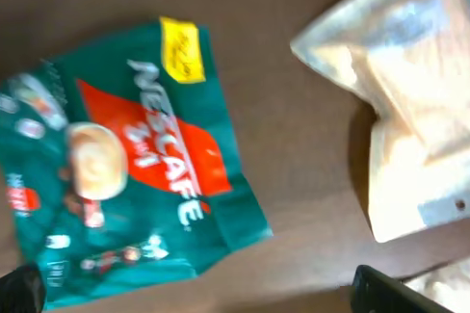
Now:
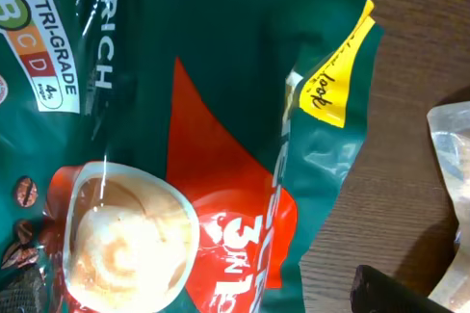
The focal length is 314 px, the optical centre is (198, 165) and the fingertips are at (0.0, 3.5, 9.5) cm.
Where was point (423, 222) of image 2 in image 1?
[344, 117]
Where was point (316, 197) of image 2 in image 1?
[218, 125]
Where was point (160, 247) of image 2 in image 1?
[105, 154]
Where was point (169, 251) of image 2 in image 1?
[109, 154]
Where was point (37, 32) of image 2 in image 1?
[40, 96]
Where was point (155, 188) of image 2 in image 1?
[92, 129]
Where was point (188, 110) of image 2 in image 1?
[92, 94]
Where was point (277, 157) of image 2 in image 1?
[141, 96]
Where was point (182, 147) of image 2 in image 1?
[95, 108]
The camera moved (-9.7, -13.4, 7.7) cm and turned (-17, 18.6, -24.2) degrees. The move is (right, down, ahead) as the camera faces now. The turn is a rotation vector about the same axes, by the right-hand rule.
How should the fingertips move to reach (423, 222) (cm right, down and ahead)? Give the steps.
Match in image 1: (344, 117)
Lens distortion: small
With the camera's turn undone = (344, 117) rotated by (17, -18.6, 24.2) degrees = (266, 70)
Parallax in x = 266 - 423 = -157 px
Pixels from centre = 266 - 198 = 68 px
Depth = (focal length · move right - pixels from centre · move ahead) / parallax = (314 · (-9.7) - 68 · 7.7) / (-157) = (-3045.8 - 523.6) / (-157) = -3569.4 / (-157) = 22.7 cm
Right of the camera ≈ 16.5 cm
Down from the camera ≈ 4.2 cm
Offset = (right, down, depth) - fingertips = (16.5, 4.2, 22.7) - (0.0, 3.5, 9.5) = (16.5, 0.7, 13.2) cm
Between the fingers? no
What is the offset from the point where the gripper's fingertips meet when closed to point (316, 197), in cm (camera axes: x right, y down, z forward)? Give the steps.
Match in image 1: (218, 125)
Lens distortion: small
With the camera's turn undone = (218, 125) rotated by (17, -18.6, 24.2) degrees = (152, 14)
Parallax in y = 14 - 197 = -183 px
Pixels from centre = 14 - 165 = -151 px
Depth = (focal length · move down - pixels from centre · move ahead) / parallax = (314 · (-13.4) - (-151) · 7.7) / (-183) = (-4207.6 - (-1162.7)) / (-183) = -3044.9 / (-183) = 16.6 cm
Right of the camera = (x - centre x) · depth / focal length = (316 - 198) · 16.6 / 314 = 6.2 cm
Down from the camera = (y - centre y) · depth / focal length = (197 - 165) · 16.6 / 314 = 1.7 cm
Offset = (right, down, depth) - fingertips = (6.2, 1.7, 16.6) - (0.0, 3.5, 9.5) = (6.2, -1.8, 7.1) cm
Between the fingers? no
